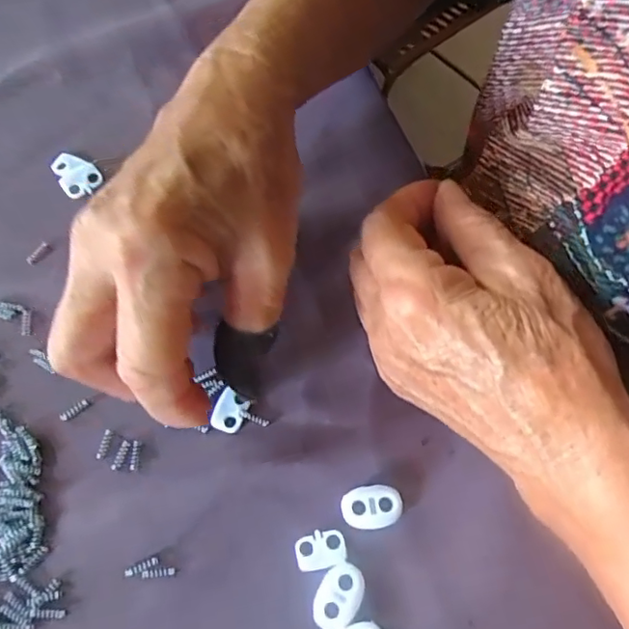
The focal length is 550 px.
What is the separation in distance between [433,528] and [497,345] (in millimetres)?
81

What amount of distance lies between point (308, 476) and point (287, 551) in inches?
1.10

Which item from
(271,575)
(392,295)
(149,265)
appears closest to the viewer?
(149,265)

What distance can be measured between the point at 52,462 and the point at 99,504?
2.6cm

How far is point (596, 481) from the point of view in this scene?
16.0 cm

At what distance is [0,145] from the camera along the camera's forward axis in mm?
268

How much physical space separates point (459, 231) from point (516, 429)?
0.251ft

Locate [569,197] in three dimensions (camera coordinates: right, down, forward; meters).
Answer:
(0.090, -0.041, 0.193)

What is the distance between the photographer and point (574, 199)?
0.191 m

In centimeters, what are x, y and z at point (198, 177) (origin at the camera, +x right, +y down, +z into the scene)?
(-3.5, -4.1, 16.4)

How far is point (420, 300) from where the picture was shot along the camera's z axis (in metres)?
0.176

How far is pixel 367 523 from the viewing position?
8.12 inches

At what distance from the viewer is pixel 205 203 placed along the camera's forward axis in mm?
165

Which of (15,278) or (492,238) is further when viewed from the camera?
(15,278)

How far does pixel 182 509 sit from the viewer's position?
0.681ft

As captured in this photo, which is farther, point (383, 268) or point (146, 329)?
point (383, 268)

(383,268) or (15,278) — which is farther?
(15,278)

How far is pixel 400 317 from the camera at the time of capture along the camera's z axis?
7.06 inches

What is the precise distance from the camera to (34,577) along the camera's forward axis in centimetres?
19.9

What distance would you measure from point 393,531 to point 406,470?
0.023 metres

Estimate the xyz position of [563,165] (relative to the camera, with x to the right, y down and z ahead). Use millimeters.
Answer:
(91, -55, 200)

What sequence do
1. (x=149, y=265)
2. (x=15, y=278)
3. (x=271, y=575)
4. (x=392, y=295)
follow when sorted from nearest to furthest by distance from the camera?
(x=149, y=265)
(x=392, y=295)
(x=271, y=575)
(x=15, y=278)

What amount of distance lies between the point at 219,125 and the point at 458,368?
10.8 centimetres
